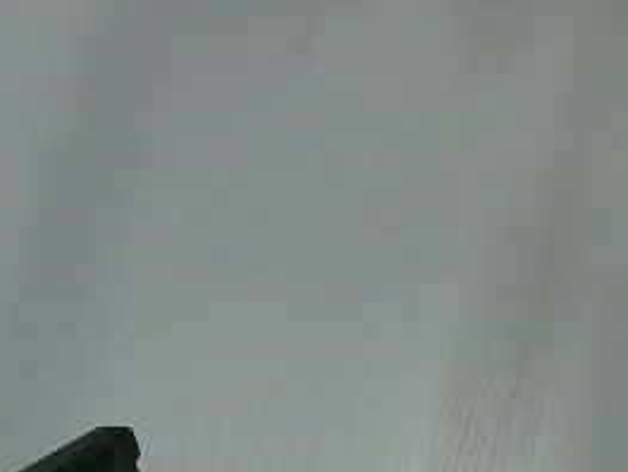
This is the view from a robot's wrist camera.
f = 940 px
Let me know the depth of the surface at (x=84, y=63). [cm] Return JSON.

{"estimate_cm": 42.0}

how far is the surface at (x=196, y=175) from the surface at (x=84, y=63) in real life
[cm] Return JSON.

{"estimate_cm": 8.3}

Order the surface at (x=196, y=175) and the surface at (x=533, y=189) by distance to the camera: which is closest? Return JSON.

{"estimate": "surface at (x=533, y=189)"}

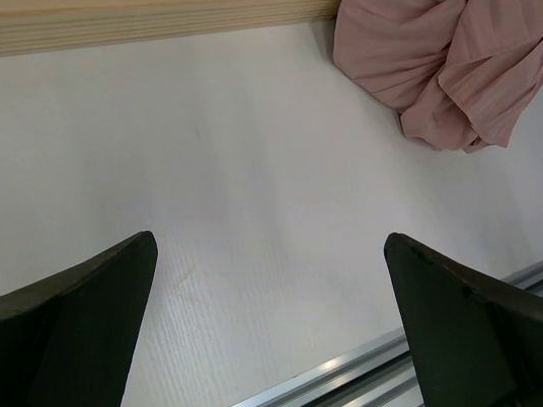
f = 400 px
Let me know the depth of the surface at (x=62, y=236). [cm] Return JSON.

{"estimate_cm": 29.6}

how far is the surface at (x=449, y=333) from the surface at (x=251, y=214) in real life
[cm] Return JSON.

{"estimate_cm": 27.3}

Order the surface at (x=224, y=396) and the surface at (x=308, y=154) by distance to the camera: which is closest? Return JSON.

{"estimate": "surface at (x=224, y=396)"}

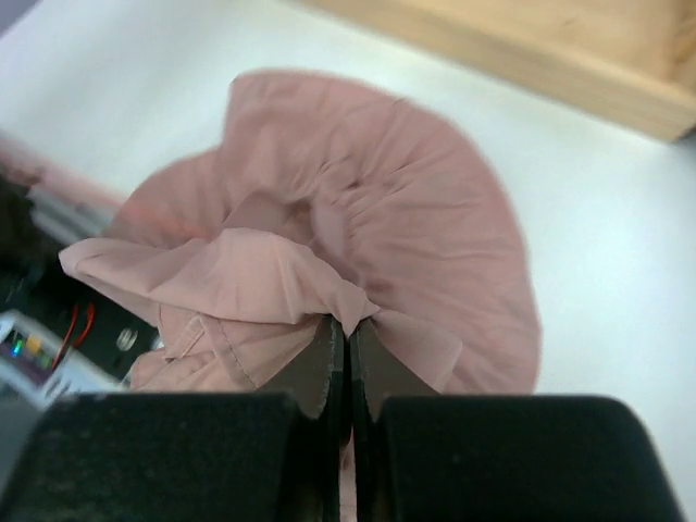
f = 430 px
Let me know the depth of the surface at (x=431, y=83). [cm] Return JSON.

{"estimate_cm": 44.5}

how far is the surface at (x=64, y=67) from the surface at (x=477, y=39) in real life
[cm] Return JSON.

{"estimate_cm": 44.3}

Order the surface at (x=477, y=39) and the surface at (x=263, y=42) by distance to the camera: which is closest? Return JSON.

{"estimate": "surface at (x=477, y=39)"}

